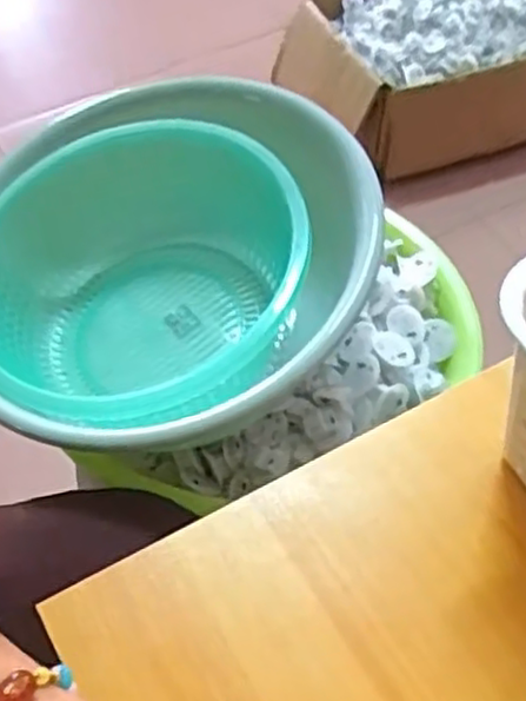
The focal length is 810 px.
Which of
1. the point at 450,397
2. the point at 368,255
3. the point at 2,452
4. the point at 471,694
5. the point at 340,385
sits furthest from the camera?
the point at 2,452

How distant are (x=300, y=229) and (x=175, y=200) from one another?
15.1 cm

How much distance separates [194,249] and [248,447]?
0.168 m

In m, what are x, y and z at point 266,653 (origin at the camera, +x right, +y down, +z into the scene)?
(0.002, 0.136, 0.350)

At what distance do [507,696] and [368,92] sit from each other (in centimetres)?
112.1

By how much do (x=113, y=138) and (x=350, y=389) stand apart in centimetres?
25.0

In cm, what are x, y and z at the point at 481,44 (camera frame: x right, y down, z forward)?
(33.5, -46.5, 136.5)

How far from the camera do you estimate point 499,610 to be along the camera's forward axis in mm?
359

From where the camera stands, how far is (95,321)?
626 mm

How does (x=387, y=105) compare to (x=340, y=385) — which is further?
(x=387, y=105)

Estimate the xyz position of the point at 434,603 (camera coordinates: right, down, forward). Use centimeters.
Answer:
(7.8, 11.6, 36.3)

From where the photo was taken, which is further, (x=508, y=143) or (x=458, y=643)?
(x=508, y=143)

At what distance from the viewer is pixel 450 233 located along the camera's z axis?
132.1cm

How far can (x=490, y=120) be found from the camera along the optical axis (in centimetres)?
142.6

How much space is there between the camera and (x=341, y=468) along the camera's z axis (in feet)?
1.324

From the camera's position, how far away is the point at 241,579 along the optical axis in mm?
367

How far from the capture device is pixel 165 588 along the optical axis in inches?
14.38

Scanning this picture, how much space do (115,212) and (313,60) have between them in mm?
843

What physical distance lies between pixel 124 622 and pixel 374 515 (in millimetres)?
130

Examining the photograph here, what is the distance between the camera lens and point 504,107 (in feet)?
4.640

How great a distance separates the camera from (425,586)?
368 millimetres

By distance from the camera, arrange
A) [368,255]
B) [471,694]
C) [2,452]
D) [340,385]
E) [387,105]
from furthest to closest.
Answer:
[387,105], [2,452], [340,385], [368,255], [471,694]

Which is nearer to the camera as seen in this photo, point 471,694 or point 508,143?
point 471,694
